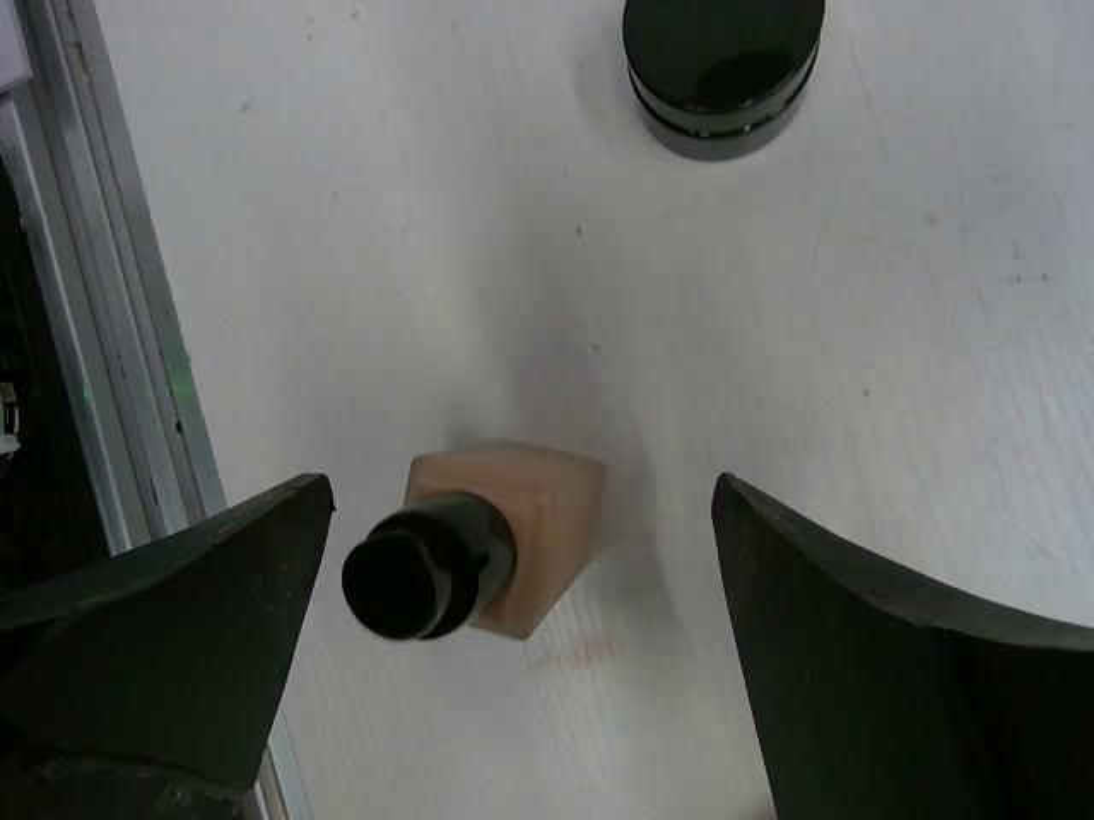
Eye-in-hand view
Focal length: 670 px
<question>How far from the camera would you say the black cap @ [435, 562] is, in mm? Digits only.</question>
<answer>104</answer>
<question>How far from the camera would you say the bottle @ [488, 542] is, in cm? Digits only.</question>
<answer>12</answer>
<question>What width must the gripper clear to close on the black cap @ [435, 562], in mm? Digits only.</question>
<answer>21</answer>
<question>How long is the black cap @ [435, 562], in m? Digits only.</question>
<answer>0.03</answer>
